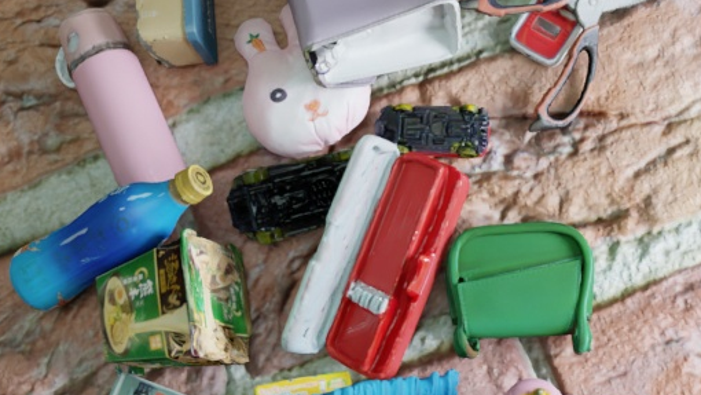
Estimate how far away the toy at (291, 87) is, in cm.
118.6
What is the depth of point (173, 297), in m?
1.077
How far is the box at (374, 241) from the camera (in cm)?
109.3
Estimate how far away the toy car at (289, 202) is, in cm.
115.8
